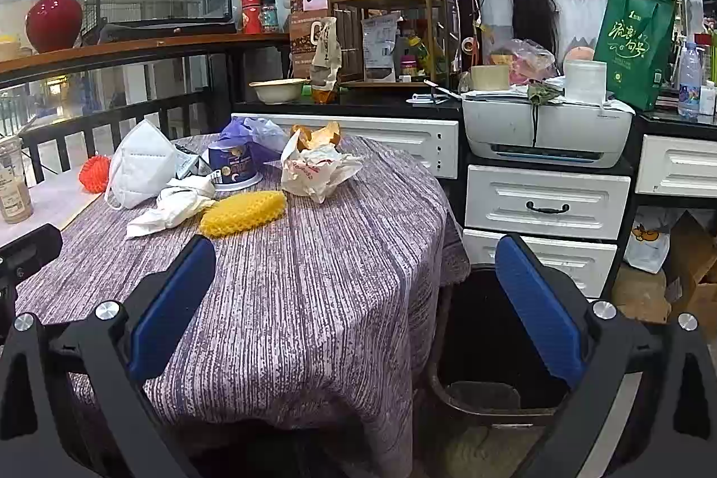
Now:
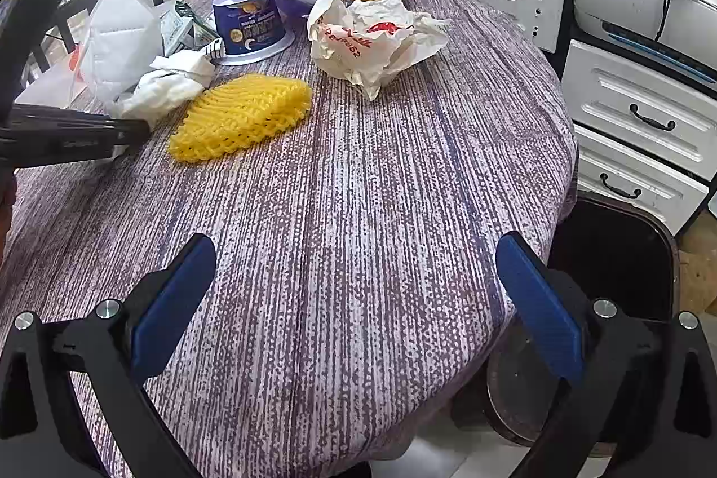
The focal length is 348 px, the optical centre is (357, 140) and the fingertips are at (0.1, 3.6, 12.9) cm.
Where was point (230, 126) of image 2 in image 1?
[239, 215]
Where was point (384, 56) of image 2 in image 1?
[326, 177]
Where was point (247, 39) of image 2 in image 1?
[233, 173]
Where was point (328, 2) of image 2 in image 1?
[292, 148]
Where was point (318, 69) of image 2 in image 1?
[284, 190]
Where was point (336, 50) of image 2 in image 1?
[299, 174]
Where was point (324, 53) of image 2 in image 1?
[292, 176]
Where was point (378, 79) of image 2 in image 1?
[323, 191]
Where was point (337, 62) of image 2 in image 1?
[299, 181]
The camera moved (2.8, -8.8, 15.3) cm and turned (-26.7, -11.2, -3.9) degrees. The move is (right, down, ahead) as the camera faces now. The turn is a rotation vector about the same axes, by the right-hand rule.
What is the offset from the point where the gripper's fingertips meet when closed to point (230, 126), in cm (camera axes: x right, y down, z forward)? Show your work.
Match in image 1: (239, 215)
Lens distortion: small
Without the rotation = (239, 215) rotated by (26.7, 11.2, 3.9) degrees = (312, 44)
Shift in x = 312 - 230 = 82 px
Pixels from centre = 312 - 357 = -45 px
Depth = (focal length · move right - pixels from centre · move ahead) / shift = (348 · 2.8 - (-45) · 15.3) / 82 = (974.4 - (-688.5)) / 82 = 1662.9 / 82 = 20.3 cm
Right of the camera ≈ -7.7 cm
Down from the camera ≈ -0.9 cm
From the fingertips = (right, down, depth) - fingertips = (-7.7, -0.9, 20.3) - (0.1, 3.6, 12.9) = (-7.8, -4.5, 7.4) cm
Between the fingers? no
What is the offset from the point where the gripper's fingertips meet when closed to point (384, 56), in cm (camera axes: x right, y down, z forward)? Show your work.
Match in image 1: (326, 177)
Lens distortion: small
Without the rotation = (326, 177) rotated by (26.7, 11.2, 3.9) degrees = (399, 9)
Shift in y = 9 - 56 = -47 px
Pixels from centre = 9 - 140 = -131 px
Depth = (focal length · move down - pixels from centre · move ahead) / shift = (348 · (-8.8) - (-131) · 15.3) / (-47) = (-3062.4 - (-2004.3)) / (-47) = -1058.1 / (-47) = 22.5 cm
Right of the camera ≈ 1.8 cm
Down from the camera ≈ -5.6 cm
From the fingertips = (right, down, depth) - fingertips = (1.8, -5.6, 22.5) - (0.1, 3.6, 12.9) = (1.7, -9.2, 9.6) cm
Between the fingers? no
